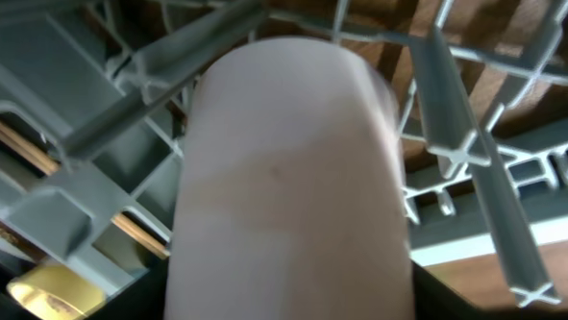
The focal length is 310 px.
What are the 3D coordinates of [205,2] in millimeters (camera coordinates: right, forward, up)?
(-35, 138, 70)

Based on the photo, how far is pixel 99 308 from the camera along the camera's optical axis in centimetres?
6.2

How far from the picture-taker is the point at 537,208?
147 mm

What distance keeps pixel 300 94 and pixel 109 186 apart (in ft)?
0.420

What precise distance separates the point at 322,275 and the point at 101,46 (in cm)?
18.9

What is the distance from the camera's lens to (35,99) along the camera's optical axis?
149mm

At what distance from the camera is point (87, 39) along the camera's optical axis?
0.178 metres

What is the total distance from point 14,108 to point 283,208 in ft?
0.482

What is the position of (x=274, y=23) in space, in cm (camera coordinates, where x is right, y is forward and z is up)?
(-0.4, 14.5, 6.4)

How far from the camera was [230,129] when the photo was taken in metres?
0.078

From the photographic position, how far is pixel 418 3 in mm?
127

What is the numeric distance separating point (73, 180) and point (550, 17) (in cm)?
20.9

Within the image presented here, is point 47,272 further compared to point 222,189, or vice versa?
point 47,272

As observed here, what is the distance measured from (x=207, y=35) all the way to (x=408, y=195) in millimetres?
134

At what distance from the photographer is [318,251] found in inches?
2.54

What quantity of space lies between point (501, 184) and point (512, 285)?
38 millimetres

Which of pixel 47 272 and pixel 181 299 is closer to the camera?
pixel 181 299

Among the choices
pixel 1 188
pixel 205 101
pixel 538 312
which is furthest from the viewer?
pixel 538 312

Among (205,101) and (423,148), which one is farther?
(423,148)

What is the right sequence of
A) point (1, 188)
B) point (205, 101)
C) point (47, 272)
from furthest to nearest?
point (47, 272)
point (1, 188)
point (205, 101)

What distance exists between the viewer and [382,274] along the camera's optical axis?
0.222 feet

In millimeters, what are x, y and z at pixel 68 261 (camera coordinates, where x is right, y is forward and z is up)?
(-97, 141, -46)

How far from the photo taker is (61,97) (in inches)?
6.24
